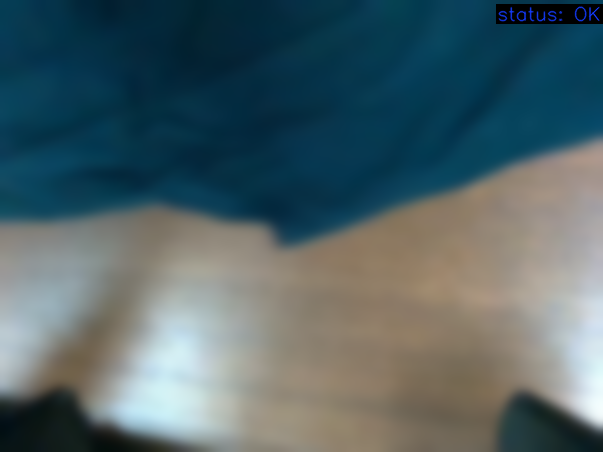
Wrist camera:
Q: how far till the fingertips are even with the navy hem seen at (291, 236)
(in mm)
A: 185
